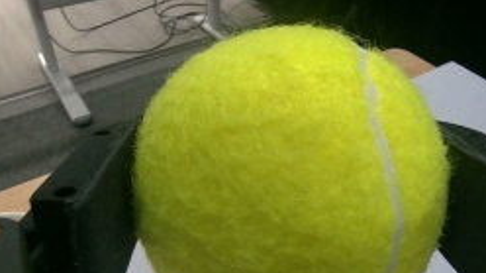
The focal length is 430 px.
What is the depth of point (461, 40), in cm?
134.2
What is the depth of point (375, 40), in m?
1.603
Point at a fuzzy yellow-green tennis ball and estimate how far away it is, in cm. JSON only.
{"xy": [291, 169], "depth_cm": 7.7}
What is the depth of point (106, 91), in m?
1.696
